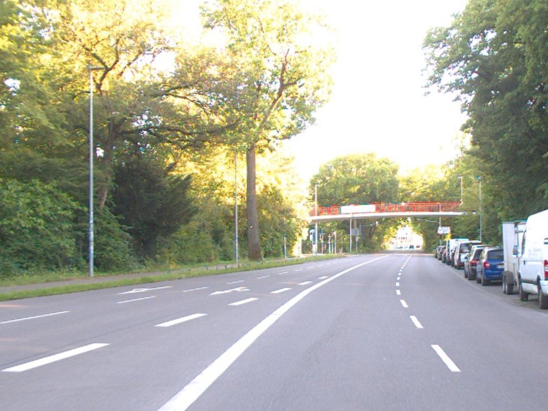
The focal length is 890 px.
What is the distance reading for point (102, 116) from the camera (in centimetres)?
4244

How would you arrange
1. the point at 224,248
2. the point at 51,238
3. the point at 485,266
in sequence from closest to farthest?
the point at 485,266 → the point at 51,238 → the point at 224,248

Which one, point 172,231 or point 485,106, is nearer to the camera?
point 485,106

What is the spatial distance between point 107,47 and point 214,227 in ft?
80.6

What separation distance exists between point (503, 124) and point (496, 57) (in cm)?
335

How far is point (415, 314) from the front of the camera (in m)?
20.2

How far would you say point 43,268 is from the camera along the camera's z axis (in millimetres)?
37079

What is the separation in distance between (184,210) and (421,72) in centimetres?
1616

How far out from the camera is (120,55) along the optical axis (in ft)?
136

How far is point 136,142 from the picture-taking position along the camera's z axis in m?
46.1

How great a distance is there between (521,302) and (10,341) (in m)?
15.7

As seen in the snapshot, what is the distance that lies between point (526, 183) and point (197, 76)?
15.7m

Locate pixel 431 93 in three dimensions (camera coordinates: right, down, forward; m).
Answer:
(7.92, -5.40, 44.24)

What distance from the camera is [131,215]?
4963cm

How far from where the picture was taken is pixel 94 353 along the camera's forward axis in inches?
491

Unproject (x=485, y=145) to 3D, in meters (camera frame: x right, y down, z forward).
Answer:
(10.54, -2.86, 43.73)

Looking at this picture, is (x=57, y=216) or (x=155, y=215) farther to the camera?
(x=155, y=215)

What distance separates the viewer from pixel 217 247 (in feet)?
231

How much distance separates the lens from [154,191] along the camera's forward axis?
165ft

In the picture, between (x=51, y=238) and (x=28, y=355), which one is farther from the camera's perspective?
(x=51, y=238)

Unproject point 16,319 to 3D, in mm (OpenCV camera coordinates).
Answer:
(-5079, 2158, 18000)

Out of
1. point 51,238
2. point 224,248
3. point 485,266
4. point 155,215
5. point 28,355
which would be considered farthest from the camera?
point 224,248

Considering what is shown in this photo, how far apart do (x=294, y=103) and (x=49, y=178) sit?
29.5 meters
